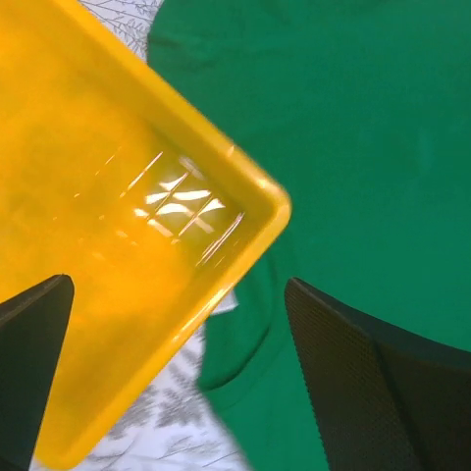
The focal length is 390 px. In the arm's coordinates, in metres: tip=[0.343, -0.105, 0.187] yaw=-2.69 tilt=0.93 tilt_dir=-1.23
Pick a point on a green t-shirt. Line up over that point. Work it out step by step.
Green t-shirt: at (364, 102)
Where the gripper would land: (147, 269)
Error right in the image ≈ 0.194 m
Error up in the image ≈ 0.149 m
Image right, in the arm's axes = (cos(yaw), sin(yaw)) = (cos(-2.69), sin(-2.69)) = (-0.900, -0.436)
Image up, in the arm's axes = (-sin(yaw), cos(yaw)) = (0.436, -0.900)
Move = error right * image right + error up * image up = 0.194 * (-0.900, -0.436) + 0.149 * (0.436, -0.900) = (-0.110, -0.219) m
Goal = tip + move = (0.343, -0.105) + (-0.110, -0.219) = (0.233, -0.324) m
Length of the move = sqrt((-0.110)^2 + (-0.219)^2) = 0.245 m
Lined up before the move (within 0.02 m)? 0.245 >= 0.02, so no
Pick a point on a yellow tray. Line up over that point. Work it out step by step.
Yellow tray: at (36, 156)
Where the gripper would land: (147, 269)
Error right in the image ≈ -0.089 m
Error up in the image ≈ 0.091 m
Image right, in the arm's axes = (cos(yaw), sin(yaw)) = (cos(-2.69), sin(-2.69)) = (-0.900, -0.436)
Image up, in the arm's axes = (-sin(yaw), cos(yaw)) = (0.436, -0.900)
Move = error right * image right + error up * image up = -0.089 * (-0.900, -0.436) + 0.091 * (0.436, -0.900) = (0.120, -0.043) m
Goal = tip + move = (0.343, -0.105) + (0.120, -0.043) = (0.463, -0.148) m
Length of the move = sqrt(0.120^2 + (-0.043)^2) = 0.127 m
Lined up before the move (within 0.02 m)? 0.127 >= 0.02, so no
